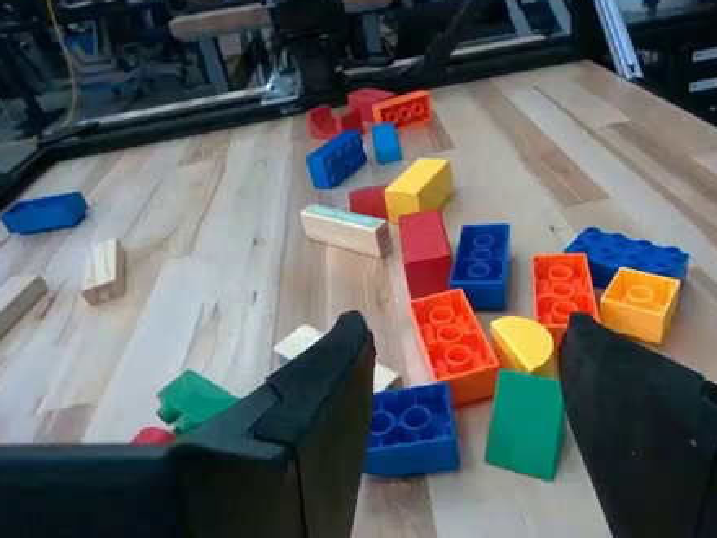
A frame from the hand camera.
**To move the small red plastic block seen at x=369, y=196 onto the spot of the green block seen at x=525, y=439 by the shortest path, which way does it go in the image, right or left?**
right

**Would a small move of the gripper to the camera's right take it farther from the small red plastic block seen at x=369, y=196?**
yes

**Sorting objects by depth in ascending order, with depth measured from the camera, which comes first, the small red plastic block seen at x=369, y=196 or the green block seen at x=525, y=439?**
the green block

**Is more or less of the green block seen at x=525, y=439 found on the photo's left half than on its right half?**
less

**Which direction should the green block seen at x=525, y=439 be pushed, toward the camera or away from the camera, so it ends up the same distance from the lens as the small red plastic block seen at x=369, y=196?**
away from the camera

